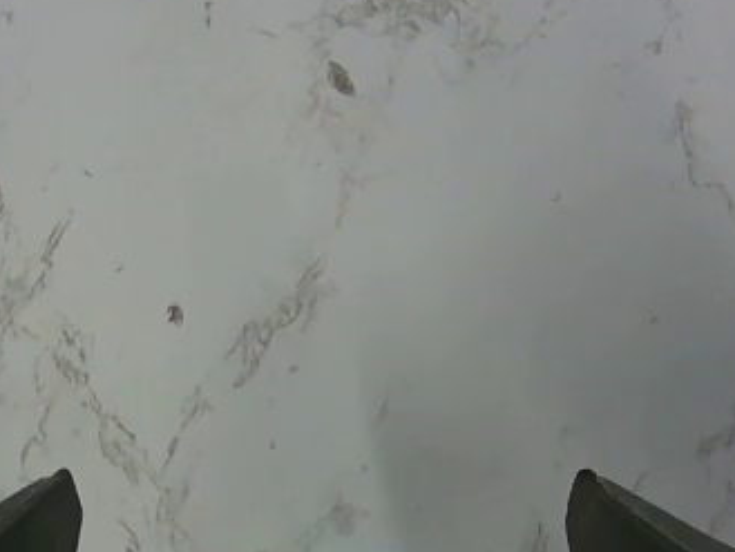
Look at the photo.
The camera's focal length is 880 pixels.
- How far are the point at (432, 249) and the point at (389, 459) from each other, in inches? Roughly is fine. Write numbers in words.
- Two inches.
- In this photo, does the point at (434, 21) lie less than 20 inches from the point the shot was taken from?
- Yes.
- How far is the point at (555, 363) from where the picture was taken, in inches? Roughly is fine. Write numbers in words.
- Eight inches.
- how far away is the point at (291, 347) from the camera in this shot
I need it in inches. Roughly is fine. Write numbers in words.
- Nine inches.
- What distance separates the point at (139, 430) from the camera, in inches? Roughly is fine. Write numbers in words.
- Nine inches.
